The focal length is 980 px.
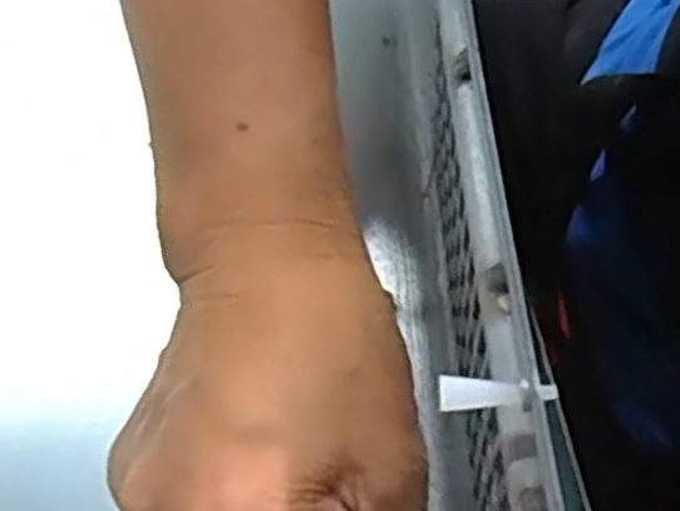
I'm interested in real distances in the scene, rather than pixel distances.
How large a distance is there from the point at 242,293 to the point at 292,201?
0.024 m

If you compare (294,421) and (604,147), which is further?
(604,147)

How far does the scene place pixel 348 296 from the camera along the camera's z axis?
0.729 feet

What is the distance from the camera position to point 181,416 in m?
0.208

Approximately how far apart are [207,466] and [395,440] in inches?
1.65

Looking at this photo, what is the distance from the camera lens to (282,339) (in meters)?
0.211

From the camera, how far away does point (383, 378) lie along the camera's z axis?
21.6 centimetres

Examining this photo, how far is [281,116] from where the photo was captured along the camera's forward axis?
0.742 ft

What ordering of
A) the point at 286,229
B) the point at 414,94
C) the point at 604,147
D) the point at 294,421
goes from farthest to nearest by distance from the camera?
the point at 604,147
the point at 414,94
the point at 286,229
the point at 294,421

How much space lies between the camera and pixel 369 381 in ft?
0.703

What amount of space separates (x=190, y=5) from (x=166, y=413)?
0.094 meters

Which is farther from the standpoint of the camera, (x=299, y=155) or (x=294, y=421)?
(x=299, y=155)

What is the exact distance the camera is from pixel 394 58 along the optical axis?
337 millimetres

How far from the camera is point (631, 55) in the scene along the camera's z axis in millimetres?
421

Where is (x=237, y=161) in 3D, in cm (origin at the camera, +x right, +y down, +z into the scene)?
(-2.3, -2.2, 22.5)

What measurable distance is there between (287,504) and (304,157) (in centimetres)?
7.8

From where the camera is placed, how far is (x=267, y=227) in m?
0.222

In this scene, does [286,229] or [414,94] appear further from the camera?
[414,94]

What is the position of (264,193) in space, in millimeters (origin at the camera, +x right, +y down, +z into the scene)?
(-17, -14, 223)

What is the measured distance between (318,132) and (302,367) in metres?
0.055

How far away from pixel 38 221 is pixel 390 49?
0.139 meters

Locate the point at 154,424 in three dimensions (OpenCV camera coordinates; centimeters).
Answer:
(-4.0, 3.7, 21.6)

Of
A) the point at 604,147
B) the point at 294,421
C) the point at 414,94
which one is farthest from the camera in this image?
the point at 604,147
